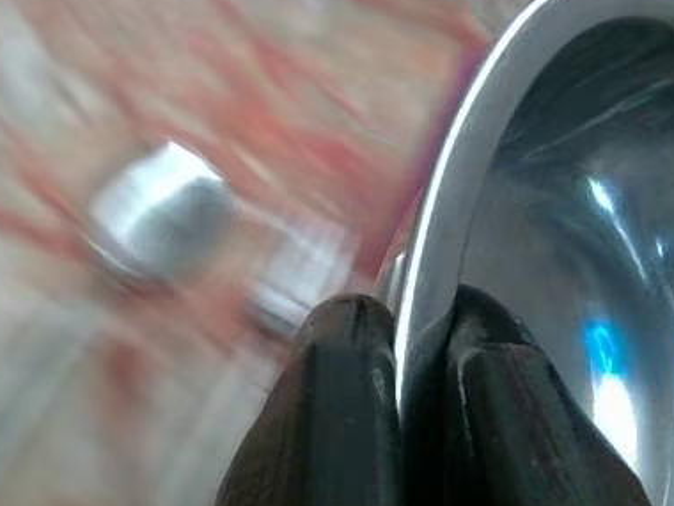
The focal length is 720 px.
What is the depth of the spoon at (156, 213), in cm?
22.6
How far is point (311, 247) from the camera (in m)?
0.27
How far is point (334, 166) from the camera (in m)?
0.31
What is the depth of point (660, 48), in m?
0.14
